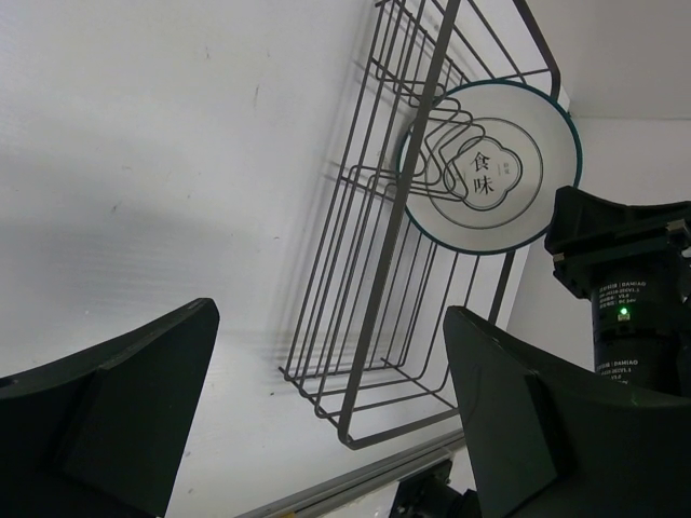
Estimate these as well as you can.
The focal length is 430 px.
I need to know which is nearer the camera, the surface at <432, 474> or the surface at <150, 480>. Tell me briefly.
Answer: The surface at <150, 480>.
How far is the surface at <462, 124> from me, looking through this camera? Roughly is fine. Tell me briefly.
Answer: Roughly 44cm.
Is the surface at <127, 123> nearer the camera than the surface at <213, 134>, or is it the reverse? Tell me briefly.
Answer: The surface at <127, 123>, I think.
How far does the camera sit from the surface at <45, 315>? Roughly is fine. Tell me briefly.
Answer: Looks like 25cm.
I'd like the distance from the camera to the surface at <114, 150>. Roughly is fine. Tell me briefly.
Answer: 26cm, roughly.
